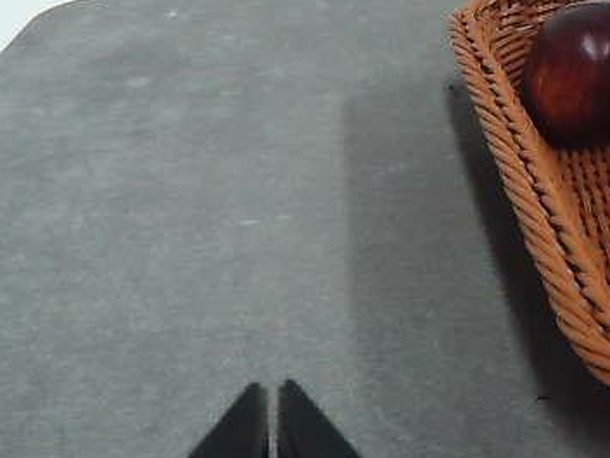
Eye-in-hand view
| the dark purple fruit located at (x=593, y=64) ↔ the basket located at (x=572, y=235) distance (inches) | 5.1 |
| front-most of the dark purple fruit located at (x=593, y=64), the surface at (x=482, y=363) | surface at (x=482, y=363) |
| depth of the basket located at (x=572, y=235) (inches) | 9.7 |
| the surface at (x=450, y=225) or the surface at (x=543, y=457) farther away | surface at (x=450, y=225) |
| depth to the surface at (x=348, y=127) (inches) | 17.5 |
